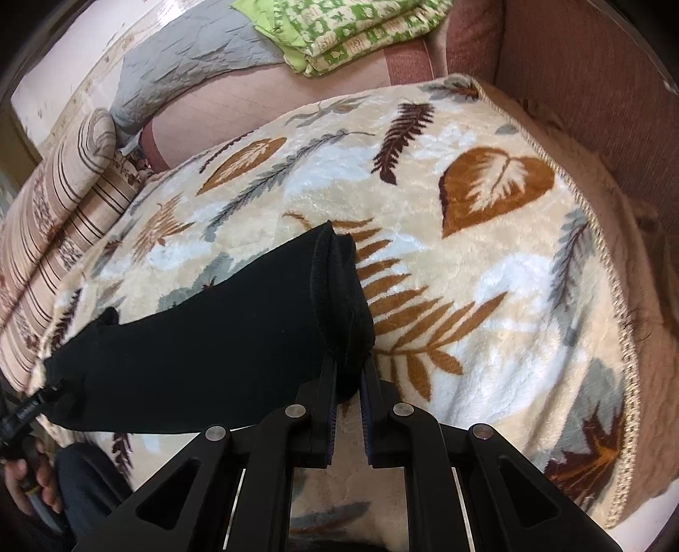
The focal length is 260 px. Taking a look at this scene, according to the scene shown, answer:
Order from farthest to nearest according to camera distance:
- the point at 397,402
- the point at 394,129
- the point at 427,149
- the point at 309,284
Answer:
the point at 394,129, the point at 427,149, the point at 309,284, the point at 397,402

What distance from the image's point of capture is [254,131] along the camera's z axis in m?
0.454

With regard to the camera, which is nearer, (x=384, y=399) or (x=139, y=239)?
(x=384, y=399)

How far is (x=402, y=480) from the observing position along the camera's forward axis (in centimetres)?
11.4

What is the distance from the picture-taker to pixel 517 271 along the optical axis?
0.157m

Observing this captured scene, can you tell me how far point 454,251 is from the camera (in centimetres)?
18.2

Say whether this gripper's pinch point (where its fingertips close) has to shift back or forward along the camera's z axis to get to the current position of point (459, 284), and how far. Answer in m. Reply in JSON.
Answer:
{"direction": "forward", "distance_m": 0.037}

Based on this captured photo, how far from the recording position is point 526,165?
21.3 cm

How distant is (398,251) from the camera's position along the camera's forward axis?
193 millimetres

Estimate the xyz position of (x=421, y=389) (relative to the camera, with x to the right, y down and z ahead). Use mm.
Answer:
(42, 55, 136)

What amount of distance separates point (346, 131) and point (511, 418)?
1.172 ft

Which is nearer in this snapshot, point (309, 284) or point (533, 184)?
point (309, 284)

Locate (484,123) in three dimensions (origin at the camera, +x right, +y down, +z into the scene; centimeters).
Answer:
(19.7, -23.9, 27.4)

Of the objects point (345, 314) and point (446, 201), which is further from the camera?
point (446, 201)

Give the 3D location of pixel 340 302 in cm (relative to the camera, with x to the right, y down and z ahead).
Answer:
(-0.3, 0.5, 13.5)

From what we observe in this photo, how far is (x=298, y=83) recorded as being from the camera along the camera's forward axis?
1.397 feet

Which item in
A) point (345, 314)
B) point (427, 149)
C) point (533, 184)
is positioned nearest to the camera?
point (345, 314)

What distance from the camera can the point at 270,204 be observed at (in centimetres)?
27.2

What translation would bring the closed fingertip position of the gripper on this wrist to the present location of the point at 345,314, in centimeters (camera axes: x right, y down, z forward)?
(-0.1, -2.5, 0.1)

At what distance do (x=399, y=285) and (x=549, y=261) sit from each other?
122 mm

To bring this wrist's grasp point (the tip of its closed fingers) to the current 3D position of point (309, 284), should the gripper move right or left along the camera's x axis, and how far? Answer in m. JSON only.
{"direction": "left", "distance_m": 0.022}

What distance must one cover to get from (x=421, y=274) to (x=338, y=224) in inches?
2.97

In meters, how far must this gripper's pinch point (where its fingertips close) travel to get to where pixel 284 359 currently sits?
0.038

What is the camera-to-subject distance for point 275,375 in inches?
5.66

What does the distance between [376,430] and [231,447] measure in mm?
44

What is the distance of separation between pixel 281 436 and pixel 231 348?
4.27 inches

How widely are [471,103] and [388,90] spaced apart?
17.6 centimetres
